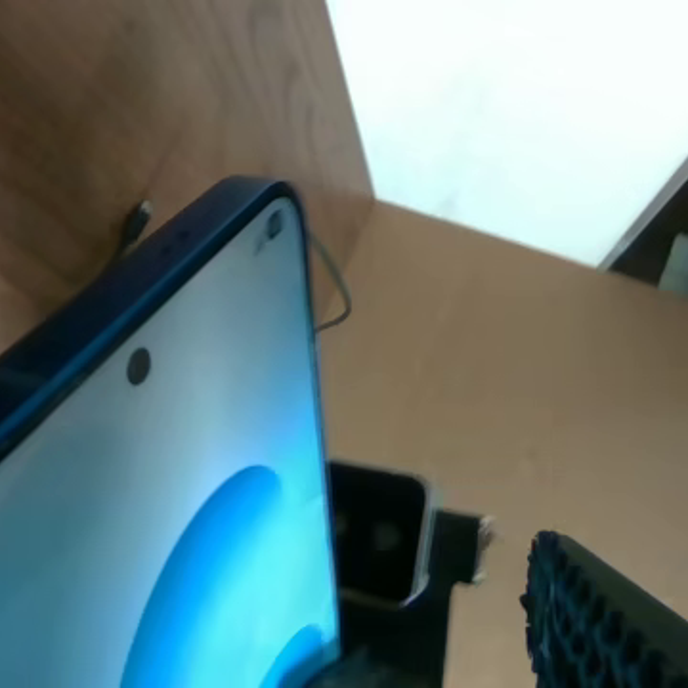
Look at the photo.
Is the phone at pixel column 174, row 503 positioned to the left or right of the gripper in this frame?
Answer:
left
